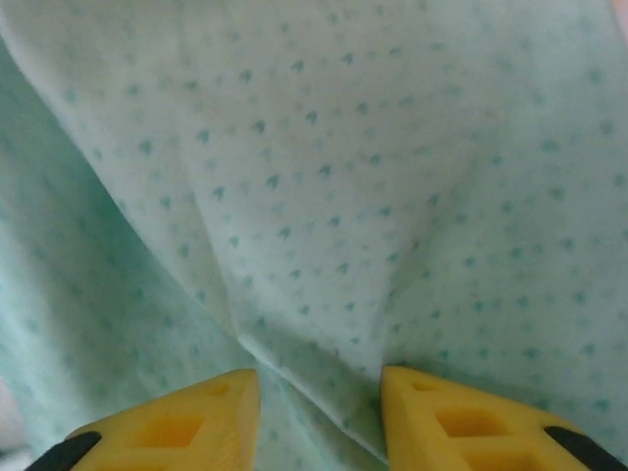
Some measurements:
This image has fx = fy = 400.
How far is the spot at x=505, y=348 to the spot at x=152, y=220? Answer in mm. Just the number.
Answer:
78
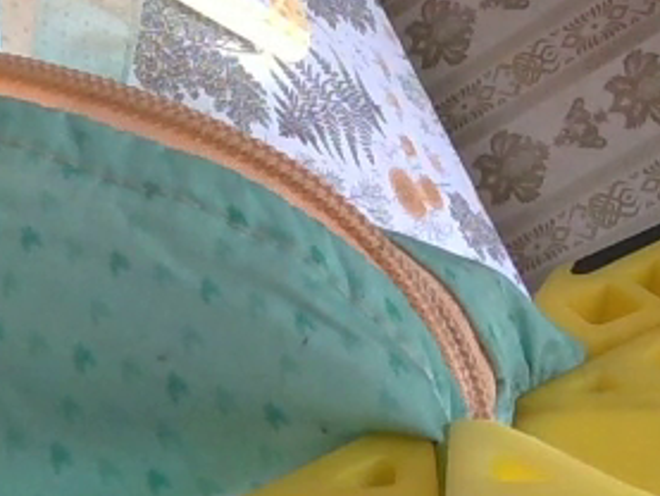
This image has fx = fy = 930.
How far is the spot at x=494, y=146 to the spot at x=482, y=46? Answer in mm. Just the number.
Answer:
90
